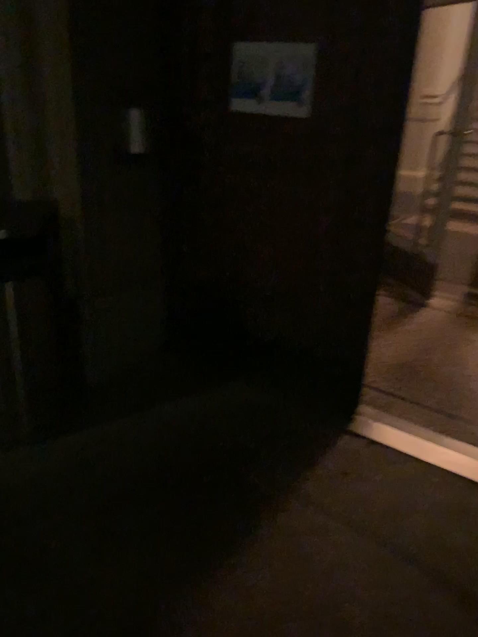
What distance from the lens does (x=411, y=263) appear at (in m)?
4.12

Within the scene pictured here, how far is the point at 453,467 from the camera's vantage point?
236cm

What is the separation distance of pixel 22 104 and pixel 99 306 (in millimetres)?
1037

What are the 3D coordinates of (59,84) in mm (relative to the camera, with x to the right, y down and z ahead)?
(-777, -990, 2318)

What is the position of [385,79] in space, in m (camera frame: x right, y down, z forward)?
(0.58, -0.91, 2.08)

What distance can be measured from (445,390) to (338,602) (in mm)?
1637

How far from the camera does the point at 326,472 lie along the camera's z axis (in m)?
2.32

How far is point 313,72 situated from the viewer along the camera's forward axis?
2254 millimetres

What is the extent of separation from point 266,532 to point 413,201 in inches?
112

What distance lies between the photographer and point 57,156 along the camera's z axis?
2.43 meters

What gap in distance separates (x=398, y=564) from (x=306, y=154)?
170cm

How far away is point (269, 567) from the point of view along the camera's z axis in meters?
1.85

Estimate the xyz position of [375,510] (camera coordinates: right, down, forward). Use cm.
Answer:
(55, 79, 212)

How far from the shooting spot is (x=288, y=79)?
2.33 meters

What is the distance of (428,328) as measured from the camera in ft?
12.5

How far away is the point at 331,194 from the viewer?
237 cm
